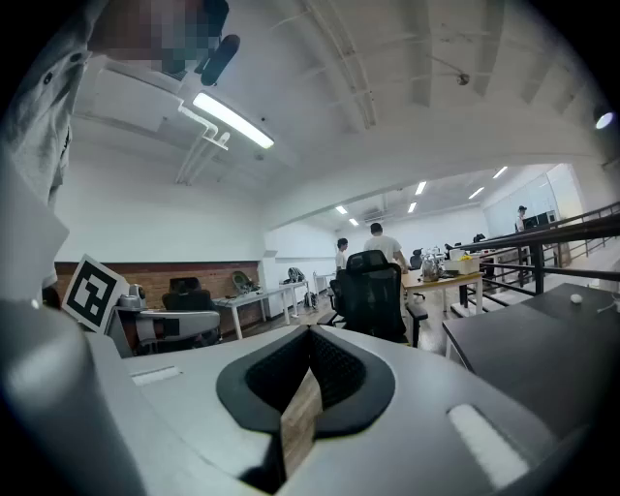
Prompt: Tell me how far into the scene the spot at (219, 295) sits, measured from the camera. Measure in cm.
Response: It's 239.7 cm away.

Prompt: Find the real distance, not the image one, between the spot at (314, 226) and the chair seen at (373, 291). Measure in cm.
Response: About 496.1 cm.

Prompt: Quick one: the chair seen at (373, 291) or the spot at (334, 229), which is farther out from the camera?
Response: the spot at (334, 229)

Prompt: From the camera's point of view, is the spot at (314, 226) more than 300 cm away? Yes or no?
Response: yes

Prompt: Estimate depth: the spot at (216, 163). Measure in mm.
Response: I'd say 2206 mm.

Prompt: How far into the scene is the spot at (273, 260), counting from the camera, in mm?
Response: Roughly 3577 mm from the viewpoint.

